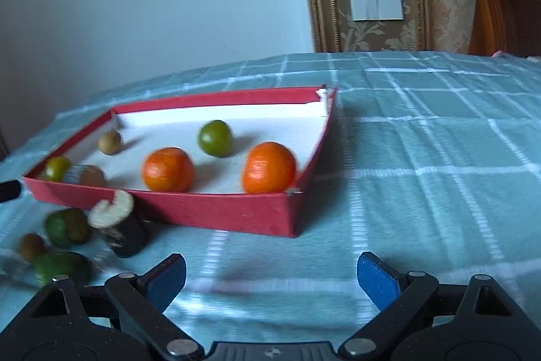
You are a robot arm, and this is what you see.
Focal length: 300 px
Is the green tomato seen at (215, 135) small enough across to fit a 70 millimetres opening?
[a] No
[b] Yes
[b] Yes
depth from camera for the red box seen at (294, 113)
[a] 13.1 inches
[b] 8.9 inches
[a] 13.1 inches
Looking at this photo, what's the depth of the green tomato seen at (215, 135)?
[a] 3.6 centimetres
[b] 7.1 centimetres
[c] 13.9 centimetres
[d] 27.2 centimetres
[d] 27.2 centimetres
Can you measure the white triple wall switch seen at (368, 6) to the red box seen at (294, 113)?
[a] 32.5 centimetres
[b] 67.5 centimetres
[b] 67.5 centimetres
